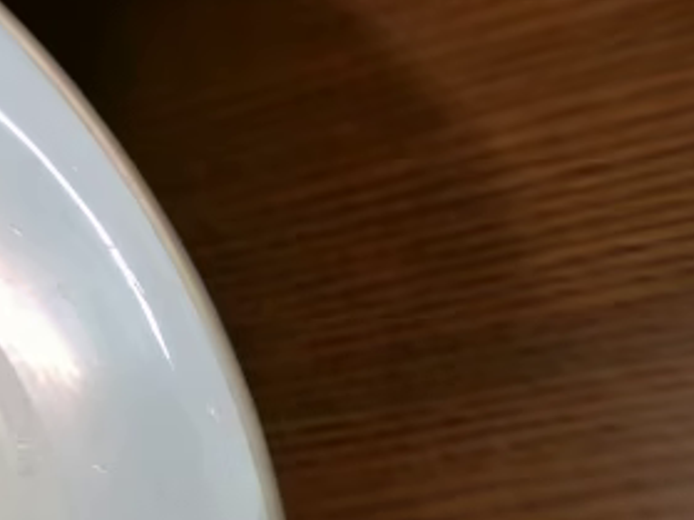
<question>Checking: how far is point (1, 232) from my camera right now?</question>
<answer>10.3 cm or so.</answer>
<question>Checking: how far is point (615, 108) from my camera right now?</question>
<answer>10.9 cm or so.</answer>
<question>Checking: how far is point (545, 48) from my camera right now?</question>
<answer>10.7 cm or so.</answer>
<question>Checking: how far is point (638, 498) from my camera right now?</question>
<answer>11.9 cm or so.</answer>
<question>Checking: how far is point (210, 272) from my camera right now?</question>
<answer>11.5 cm or so.</answer>
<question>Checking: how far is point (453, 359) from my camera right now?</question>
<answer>11.6 cm or so.</answer>
